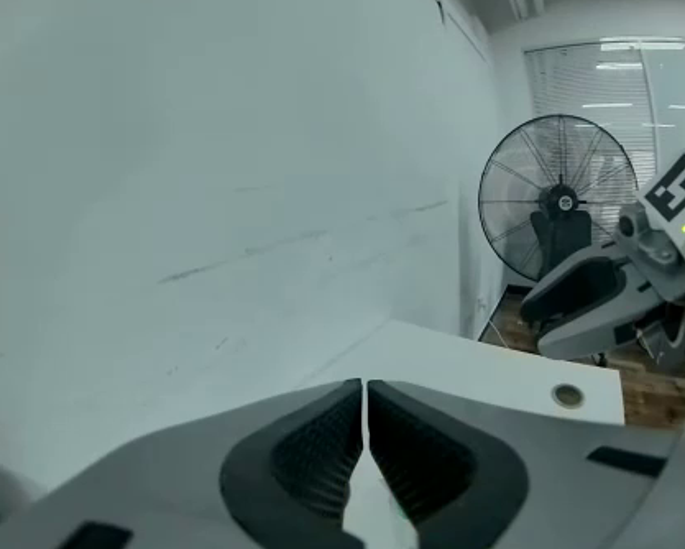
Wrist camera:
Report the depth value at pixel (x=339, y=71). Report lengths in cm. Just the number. 48.4
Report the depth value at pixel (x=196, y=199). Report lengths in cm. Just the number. 34.7
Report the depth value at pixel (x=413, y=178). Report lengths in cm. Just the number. 75.1
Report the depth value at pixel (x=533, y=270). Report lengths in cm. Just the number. 100.7
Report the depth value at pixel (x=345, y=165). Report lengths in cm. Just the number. 54.6
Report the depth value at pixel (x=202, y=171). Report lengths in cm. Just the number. 34.5
